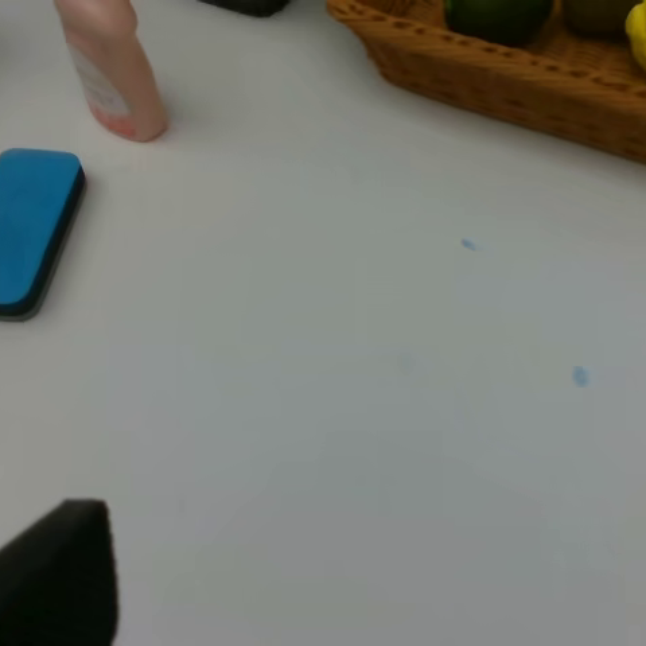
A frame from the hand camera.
From the gripper's perspective, how far above or below its aim is the orange basket at (575, 88)? (Unit: mm) Answer in a sentence.
Nudge it 26 mm up.
Measure the sideways offset of the orange basket at (575, 88) from the jaws. (Unit: mm) Answer in a sentence.
It comes to 110 mm to the right.
How far must the jaws travel forward to reach the level of the orange basket at (575, 88)? (Unit: mm) Tell me briefly.
The orange basket at (575, 88): 363 mm.
